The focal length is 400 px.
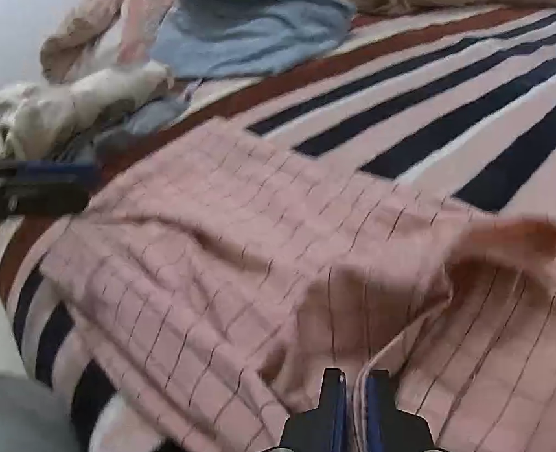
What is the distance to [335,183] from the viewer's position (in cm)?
22.7

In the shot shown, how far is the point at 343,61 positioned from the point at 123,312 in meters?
0.440

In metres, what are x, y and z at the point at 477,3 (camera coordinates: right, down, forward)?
(0.441, -0.554, 0.762)

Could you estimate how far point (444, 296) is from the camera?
0.449 feet

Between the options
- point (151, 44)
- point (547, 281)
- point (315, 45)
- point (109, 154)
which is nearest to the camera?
point (547, 281)

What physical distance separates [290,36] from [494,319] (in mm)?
497

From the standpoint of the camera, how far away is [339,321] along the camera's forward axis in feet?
0.459

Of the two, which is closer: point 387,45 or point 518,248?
point 518,248

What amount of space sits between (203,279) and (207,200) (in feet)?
0.224

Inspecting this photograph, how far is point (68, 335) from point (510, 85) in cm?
47.8

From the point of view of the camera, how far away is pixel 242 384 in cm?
13.6

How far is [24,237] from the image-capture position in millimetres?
337

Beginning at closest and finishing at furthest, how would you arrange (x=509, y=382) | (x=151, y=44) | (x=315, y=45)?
(x=509, y=382) → (x=315, y=45) → (x=151, y=44)

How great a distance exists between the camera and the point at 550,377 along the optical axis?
4.67 inches

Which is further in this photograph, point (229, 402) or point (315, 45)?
point (315, 45)

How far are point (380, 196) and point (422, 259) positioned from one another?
0.073 meters

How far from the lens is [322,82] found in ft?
1.469

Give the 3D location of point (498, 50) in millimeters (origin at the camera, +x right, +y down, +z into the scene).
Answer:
(308, -273, 486)

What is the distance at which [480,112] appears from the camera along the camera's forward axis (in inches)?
12.93

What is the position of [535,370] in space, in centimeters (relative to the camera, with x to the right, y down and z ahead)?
(9.8, 5.4, 12.3)

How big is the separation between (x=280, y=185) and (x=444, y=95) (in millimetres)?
236

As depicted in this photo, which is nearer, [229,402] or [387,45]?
[229,402]

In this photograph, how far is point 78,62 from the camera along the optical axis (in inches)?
28.58
